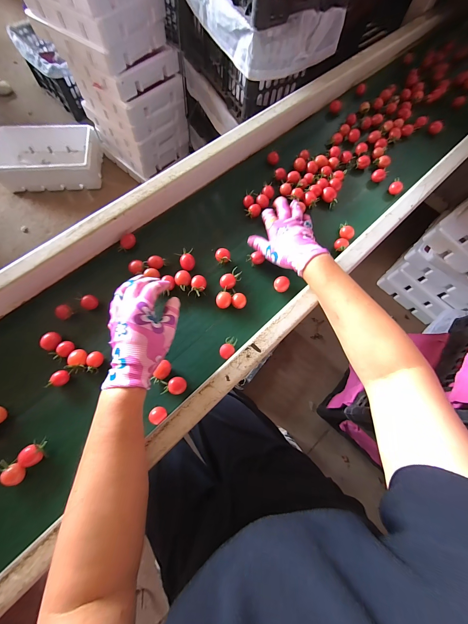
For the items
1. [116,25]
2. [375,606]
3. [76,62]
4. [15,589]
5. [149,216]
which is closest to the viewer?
[375,606]

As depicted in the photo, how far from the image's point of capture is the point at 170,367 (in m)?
0.40

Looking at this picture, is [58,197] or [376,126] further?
[58,197]

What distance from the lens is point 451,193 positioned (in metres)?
0.98

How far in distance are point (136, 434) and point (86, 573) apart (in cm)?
12.1

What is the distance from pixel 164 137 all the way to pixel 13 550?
1.21 m

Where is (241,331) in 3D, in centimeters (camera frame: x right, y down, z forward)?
(1.4, 3.5, 44.0)

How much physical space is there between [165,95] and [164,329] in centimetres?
99.0

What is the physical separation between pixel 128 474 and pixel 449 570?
0.911 feet

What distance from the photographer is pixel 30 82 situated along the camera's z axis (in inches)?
53.86

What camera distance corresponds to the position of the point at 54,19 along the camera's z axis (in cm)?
73.4

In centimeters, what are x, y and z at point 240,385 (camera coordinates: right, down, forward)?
(1.6, 18.5, 63.3)

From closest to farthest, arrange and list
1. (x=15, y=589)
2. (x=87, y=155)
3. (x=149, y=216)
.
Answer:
(x=15, y=589), (x=149, y=216), (x=87, y=155)

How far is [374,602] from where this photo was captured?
0.17 metres

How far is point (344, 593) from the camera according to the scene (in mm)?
172

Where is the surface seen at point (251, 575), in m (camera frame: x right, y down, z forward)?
(0.015, 0.228, 0.218)

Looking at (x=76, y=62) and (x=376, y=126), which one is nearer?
(x=376, y=126)

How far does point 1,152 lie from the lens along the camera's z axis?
1.07 meters

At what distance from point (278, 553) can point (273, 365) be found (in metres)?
0.75

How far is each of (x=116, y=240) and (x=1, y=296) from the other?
0.640 feet

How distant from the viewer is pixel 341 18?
1.955 ft

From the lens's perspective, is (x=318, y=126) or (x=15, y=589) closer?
(x=15, y=589)

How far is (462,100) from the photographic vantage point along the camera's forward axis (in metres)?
0.66
